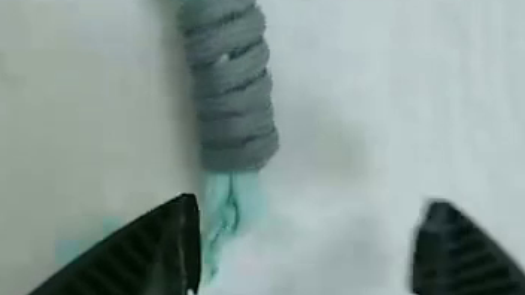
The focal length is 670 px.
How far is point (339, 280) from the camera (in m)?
0.15
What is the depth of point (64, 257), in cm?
15.4
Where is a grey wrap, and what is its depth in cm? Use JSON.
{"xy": [219, 23], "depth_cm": 13.9}
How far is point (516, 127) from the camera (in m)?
0.14
